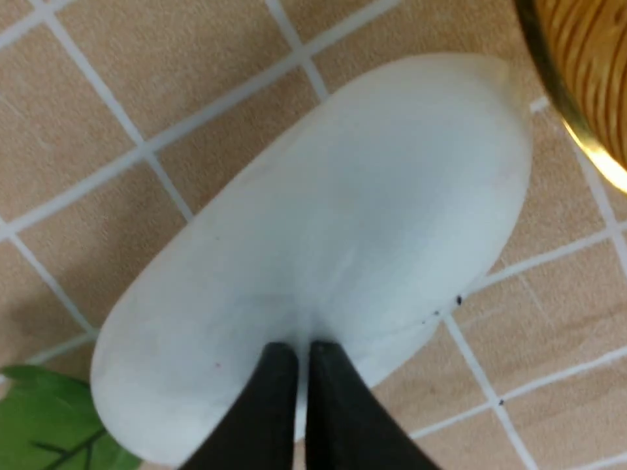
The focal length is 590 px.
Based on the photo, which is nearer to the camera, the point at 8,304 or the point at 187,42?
the point at 187,42

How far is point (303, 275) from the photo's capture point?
0.375 feet

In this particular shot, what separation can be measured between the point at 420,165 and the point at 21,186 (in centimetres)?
11.0

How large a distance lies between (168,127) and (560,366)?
0.421 ft

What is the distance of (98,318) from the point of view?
175 millimetres

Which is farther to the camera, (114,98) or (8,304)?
(8,304)

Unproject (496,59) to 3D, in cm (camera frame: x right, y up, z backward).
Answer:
(4.1, 4.0, -13.6)

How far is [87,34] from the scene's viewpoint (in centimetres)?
14.2

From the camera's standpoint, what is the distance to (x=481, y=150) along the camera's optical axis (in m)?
0.115

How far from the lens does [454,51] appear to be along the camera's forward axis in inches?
5.52

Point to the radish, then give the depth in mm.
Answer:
(338, 215), 113 mm

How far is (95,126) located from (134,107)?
0.040 ft

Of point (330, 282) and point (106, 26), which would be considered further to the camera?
point (106, 26)

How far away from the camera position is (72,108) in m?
0.150

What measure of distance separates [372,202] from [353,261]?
12 millimetres

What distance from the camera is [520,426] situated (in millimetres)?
182

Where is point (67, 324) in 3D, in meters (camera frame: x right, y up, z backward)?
(-0.075, -0.027, -0.177)

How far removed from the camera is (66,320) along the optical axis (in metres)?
0.176
